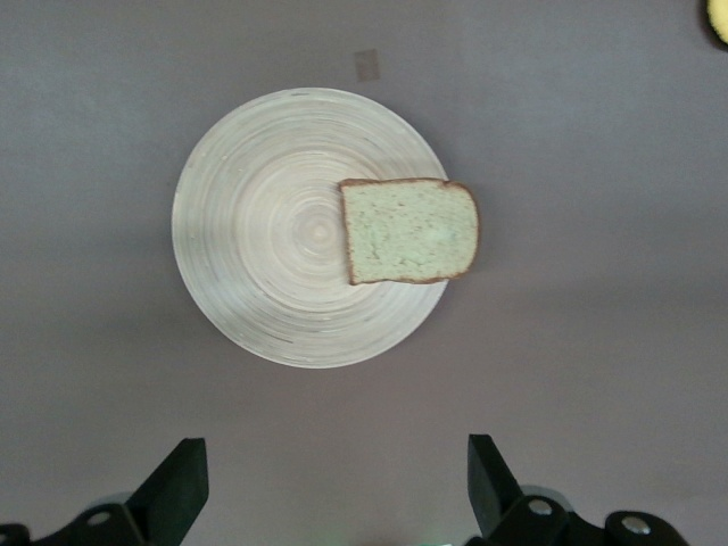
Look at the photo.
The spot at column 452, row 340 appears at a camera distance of 55.0 cm.
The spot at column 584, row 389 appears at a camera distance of 57.0 cm.
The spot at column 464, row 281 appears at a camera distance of 53.0 cm.
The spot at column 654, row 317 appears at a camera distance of 54.4 cm.
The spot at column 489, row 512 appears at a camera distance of 12.2 cm.
